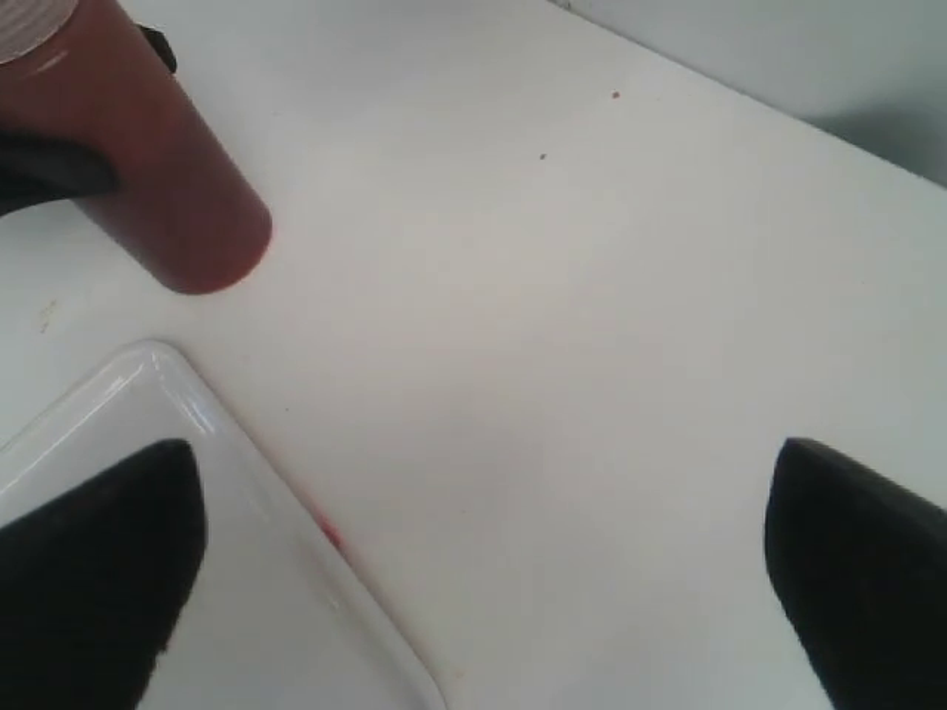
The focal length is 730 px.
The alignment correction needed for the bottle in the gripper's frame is 0.136 m left and 0.025 m up.
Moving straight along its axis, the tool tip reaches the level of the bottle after 0.223 m.
